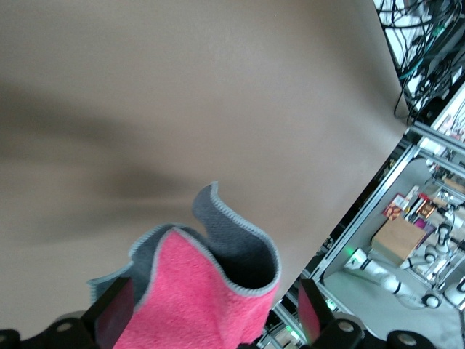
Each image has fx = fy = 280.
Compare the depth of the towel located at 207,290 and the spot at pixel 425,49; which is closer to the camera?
the towel located at 207,290
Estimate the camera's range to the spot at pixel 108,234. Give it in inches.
17.1 inches
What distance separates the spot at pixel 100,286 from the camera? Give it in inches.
9.4 inches
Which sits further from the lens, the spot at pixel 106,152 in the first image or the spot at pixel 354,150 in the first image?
the spot at pixel 354,150 in the first image
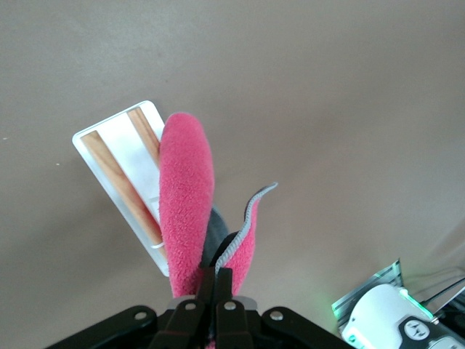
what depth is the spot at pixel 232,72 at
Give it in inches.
15.2 inches
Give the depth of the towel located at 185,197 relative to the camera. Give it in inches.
7.9 inches
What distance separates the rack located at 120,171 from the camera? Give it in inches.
13.9 inches
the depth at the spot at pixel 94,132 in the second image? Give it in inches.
13.2 inches
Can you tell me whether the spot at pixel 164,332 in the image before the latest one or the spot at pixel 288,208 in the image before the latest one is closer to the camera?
the spot at pixel 164,332 in the image before the latest one
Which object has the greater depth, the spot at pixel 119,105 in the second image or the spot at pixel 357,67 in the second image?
the spot at pixel 357,67 in the second image
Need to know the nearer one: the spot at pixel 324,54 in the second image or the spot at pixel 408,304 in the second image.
the spot at pixel 324,54 in the second image
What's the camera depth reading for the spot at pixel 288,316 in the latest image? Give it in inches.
4.3 inches
